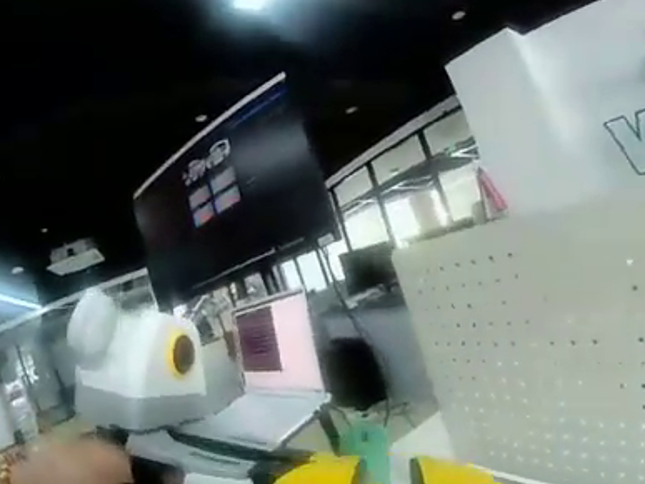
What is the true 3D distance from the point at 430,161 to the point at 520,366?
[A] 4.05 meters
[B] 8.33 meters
A
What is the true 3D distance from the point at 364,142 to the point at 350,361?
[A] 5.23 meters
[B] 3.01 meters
B
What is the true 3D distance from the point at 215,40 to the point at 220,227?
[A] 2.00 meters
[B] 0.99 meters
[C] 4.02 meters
A
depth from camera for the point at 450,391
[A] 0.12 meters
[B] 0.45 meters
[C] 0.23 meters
B
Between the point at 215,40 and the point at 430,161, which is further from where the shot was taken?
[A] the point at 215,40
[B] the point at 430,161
B
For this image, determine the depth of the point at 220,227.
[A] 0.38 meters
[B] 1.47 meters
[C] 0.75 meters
C
